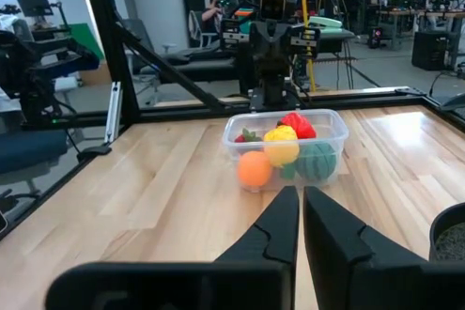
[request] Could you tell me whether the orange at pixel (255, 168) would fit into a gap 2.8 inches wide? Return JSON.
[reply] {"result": true}
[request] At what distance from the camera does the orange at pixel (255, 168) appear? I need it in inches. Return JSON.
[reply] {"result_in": 16.4}
